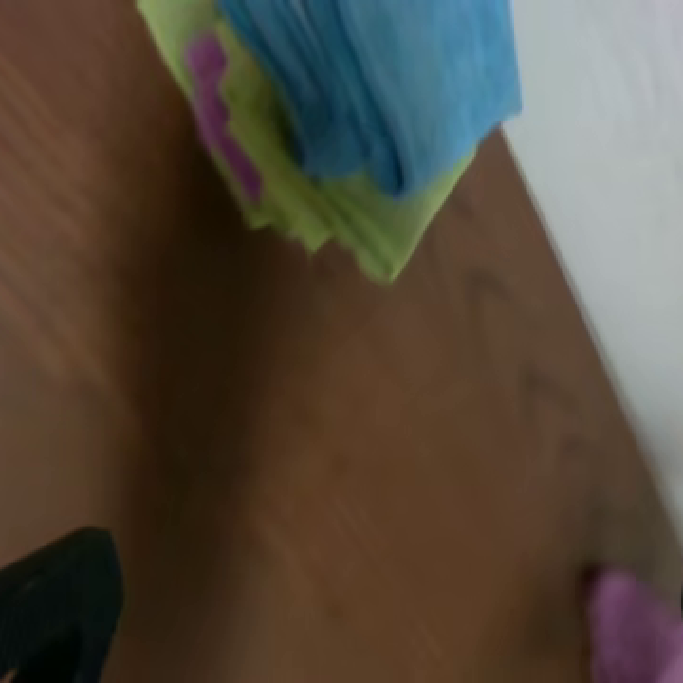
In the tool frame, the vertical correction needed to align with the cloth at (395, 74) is 5.9 centimetres up.
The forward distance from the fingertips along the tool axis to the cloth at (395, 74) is 21.9 centimetres.
